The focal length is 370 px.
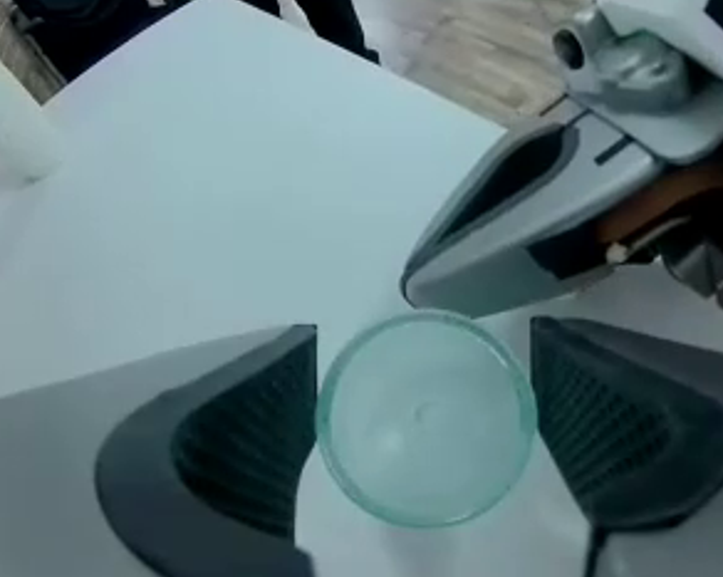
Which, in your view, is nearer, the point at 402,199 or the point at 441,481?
the point at 441,481

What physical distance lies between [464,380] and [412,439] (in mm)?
17

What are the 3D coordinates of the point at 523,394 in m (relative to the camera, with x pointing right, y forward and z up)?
(0.035, 0.083, -0.026)

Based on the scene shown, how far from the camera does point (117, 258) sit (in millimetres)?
288

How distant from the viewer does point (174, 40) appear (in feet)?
1.38

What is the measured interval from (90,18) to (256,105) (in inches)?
60.42

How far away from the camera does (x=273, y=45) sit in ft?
1.16

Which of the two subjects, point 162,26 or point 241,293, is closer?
point 241,293

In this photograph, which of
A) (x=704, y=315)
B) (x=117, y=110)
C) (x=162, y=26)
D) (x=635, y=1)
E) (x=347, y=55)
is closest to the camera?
(x=635, y=1)

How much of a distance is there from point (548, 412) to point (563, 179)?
0.07 m

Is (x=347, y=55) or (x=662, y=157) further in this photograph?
(x=347, y=55)

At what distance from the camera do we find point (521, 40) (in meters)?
1.24

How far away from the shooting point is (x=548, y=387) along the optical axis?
0.09 metres

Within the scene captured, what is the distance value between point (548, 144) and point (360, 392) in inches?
4.29

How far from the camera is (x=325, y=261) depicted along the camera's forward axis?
244mm

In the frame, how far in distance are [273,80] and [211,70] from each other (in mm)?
97

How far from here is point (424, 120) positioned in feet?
0.87

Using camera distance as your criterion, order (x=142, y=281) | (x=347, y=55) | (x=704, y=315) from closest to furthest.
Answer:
(x=704, y=315), (x=142, y=281), (x=347, y=55)

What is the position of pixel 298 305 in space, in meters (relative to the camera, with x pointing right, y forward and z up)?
(-0.038, 0.239, -0.011)

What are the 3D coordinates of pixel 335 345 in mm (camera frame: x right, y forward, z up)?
(-15, 223, -32)

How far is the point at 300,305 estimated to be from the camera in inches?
9.38

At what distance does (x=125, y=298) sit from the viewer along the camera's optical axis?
27.2 centimetres

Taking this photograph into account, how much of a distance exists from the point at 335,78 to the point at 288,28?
5.24 inches
